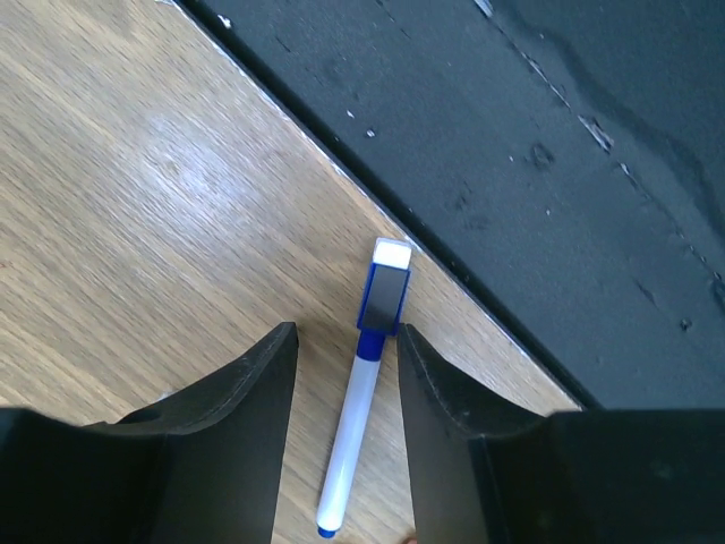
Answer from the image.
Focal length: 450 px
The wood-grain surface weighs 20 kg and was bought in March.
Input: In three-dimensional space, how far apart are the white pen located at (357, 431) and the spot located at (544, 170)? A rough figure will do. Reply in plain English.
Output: Straight-line distance, the white pen located at (357, 431) to the spot located at (544, 170): 11 centimetres.
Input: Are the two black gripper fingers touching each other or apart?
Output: They are apart.
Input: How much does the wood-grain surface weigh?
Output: 20 kg
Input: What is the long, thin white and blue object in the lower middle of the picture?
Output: It is a marker pen with a white tip on its cap end.
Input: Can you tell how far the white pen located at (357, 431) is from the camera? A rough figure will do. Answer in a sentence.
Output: From the lens, the white pen located at (357, 431) is about 16 centimetres away.
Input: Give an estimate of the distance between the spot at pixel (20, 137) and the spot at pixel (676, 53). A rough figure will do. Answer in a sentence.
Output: A string stretched from the spot at pixel (20, 137) to the spot at pixel (676, 53) would measure 21 centimetres.
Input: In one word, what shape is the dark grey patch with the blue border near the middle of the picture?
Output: Rectangular
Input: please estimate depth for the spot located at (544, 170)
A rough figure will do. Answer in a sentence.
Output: The camera's distance to the spot located at (544, 170) comes out to 15 centimetres.
